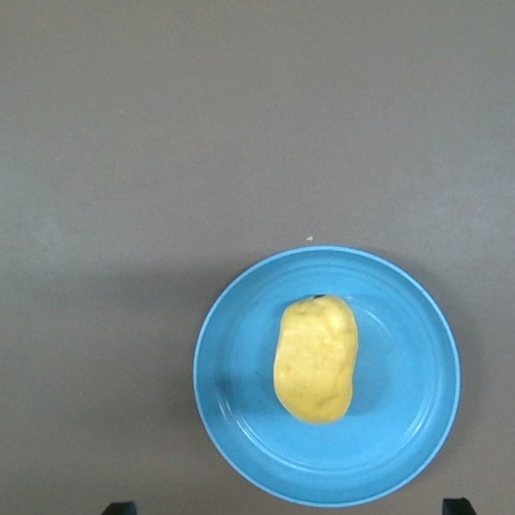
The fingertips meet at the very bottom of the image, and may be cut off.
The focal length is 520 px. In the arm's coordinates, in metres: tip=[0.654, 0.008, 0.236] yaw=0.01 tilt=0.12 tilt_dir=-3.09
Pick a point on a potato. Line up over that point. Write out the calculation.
Potato: pixel (315, 360)
Spot straight below the gripper: (339, 377)
Error right in the picture ≈ -0.015 m
Error up in the picture ≈ 0.011 m
Picture right, in the arm's axes = (cos(yaw), sin(yaw)) = (cos(0.01), sin(0.01)) = (1.000, 0.010)
Picture up, in the arm's axes = (-sin(yaw), cos(yaw)) = (-0.010, 1.000)
Move = error right × picture right + error up × picture up = -0.015 × (1.000, 0.010) + 0.011 × (-0.010, 1.000) = (-0.015, 0.011) m
Goal = tip + move = (0.654, 0.008) + (-0.015, 0.011) = (0.639, 0.019) m
Distance to move = √((-0.015)² + 0.011²) = 0.019 m
Lined up before the move (within 0.02 m)? 0.019 < 0.02, so yes
